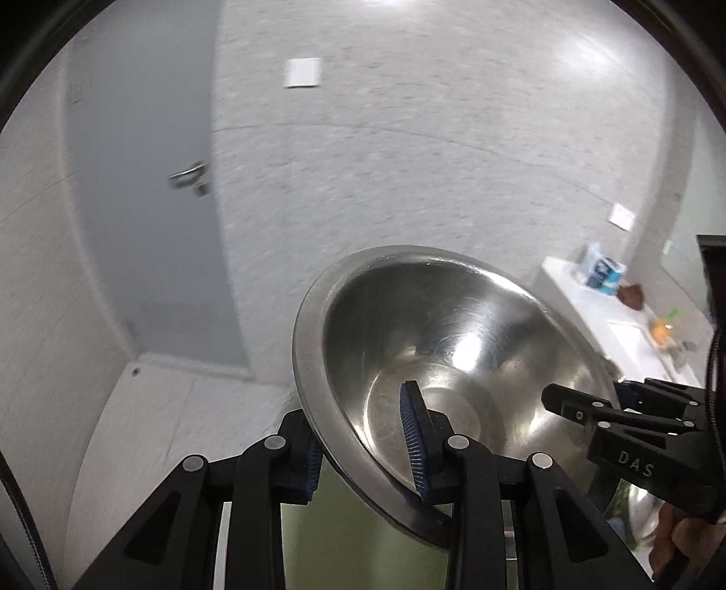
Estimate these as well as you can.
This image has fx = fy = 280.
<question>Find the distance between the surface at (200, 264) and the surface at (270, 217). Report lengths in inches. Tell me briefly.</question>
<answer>Close to 16.0 inches.</answer>
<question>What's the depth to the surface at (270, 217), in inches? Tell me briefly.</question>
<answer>30.2 inches.</answer>
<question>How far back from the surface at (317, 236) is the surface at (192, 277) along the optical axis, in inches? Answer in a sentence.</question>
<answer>My estimate is 7.7 inches.</answer>
